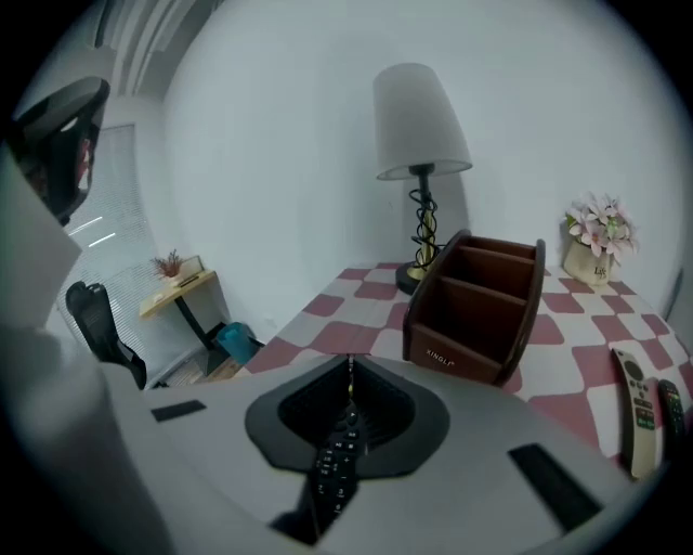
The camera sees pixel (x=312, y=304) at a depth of 32 cm.
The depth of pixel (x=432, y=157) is 17 cm.
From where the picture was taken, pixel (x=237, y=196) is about 59 cm away.
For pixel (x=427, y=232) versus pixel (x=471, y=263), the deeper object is pixel (x=427, y=232).
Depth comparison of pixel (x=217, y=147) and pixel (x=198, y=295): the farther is pixel (x=198, y=295).
